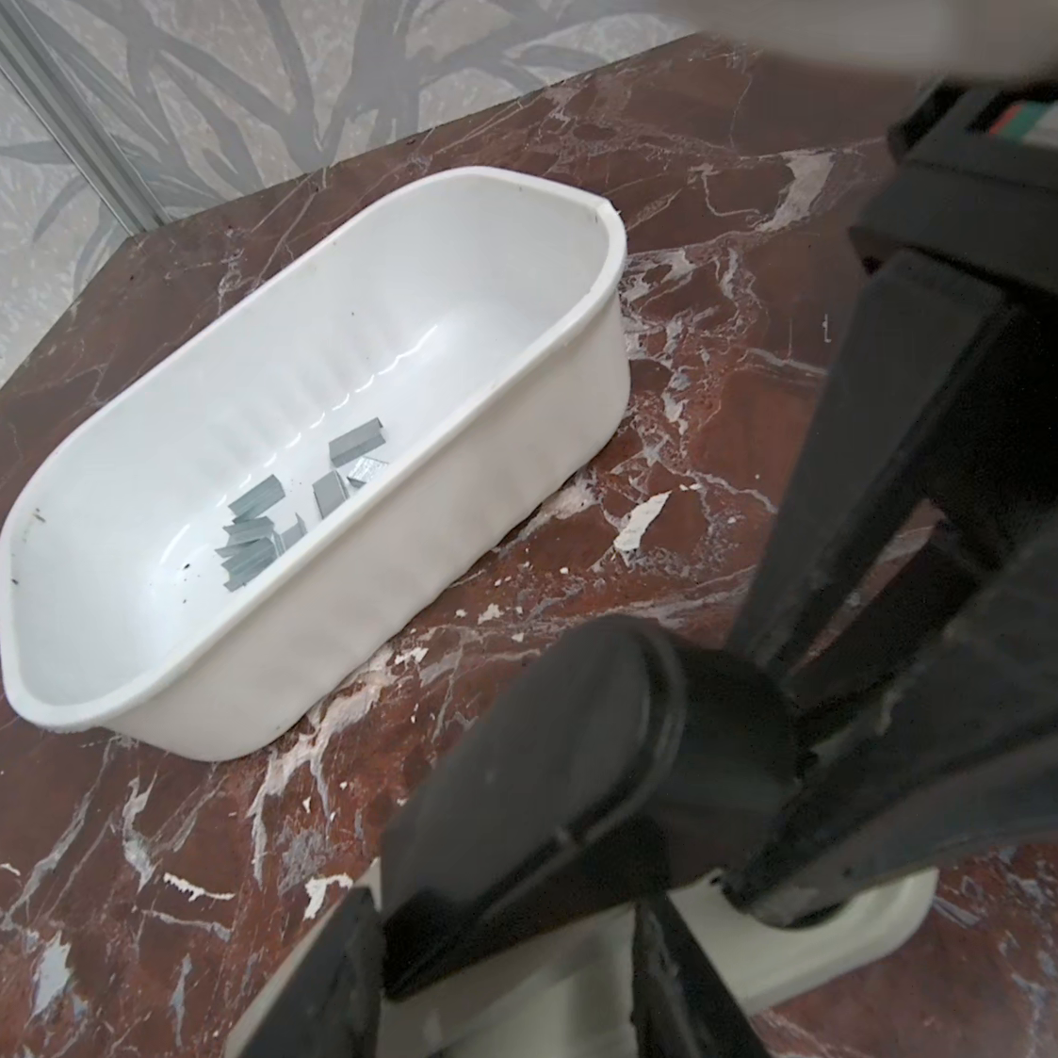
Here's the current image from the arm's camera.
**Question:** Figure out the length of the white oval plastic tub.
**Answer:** 0.236 m

